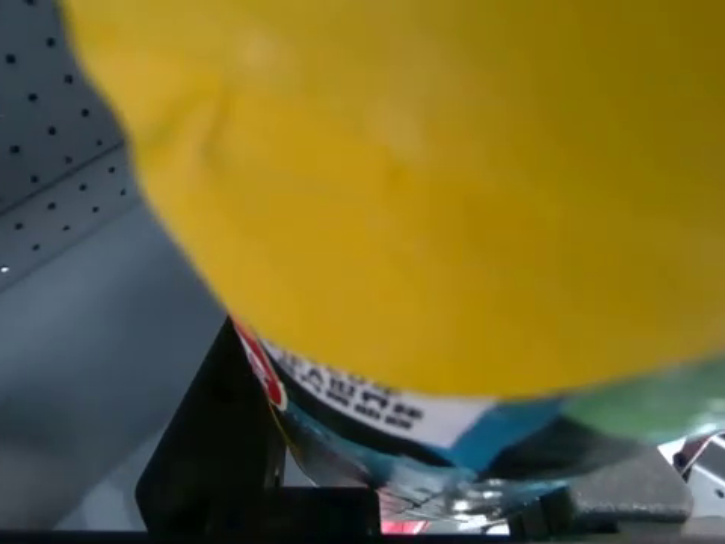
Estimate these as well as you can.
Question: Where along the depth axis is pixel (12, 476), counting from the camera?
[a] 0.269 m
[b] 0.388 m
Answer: a

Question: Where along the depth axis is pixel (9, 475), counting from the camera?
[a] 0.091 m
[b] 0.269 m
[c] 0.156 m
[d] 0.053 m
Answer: b

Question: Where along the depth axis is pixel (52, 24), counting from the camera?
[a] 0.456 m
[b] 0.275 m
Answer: b

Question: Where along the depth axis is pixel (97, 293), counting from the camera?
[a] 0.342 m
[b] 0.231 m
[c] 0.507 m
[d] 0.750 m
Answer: a

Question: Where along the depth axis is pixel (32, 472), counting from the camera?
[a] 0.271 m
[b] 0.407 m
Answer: a

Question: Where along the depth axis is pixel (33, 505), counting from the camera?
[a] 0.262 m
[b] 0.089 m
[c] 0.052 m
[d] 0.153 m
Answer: a

